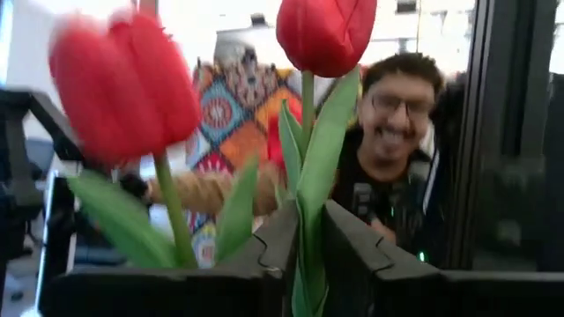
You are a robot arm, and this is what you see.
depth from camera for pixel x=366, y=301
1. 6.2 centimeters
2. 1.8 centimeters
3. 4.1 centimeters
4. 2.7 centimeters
1
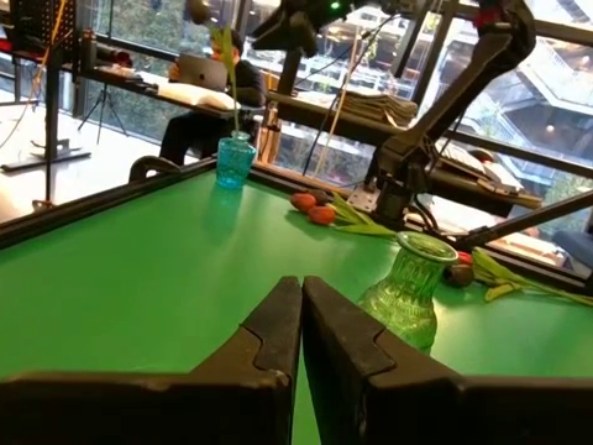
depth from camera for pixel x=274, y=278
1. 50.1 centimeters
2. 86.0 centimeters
1
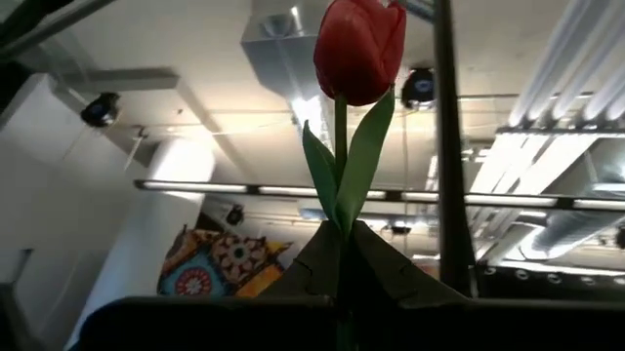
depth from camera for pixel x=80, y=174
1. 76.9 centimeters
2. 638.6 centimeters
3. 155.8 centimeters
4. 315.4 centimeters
4
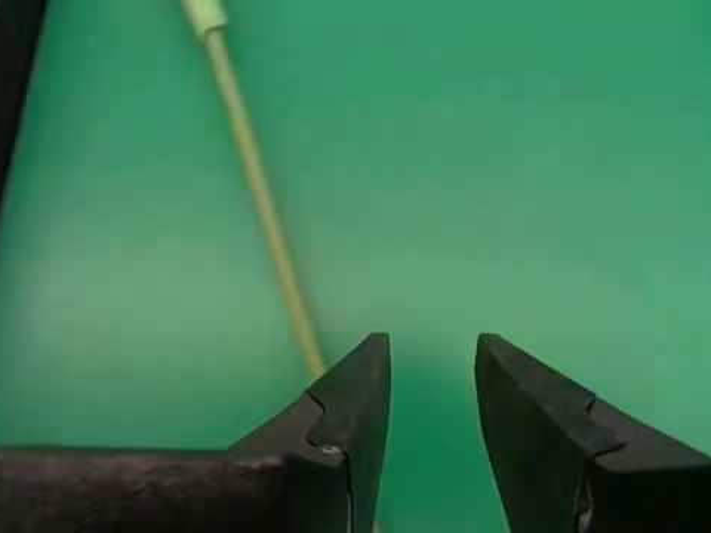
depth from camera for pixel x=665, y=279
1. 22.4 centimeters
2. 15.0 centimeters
2
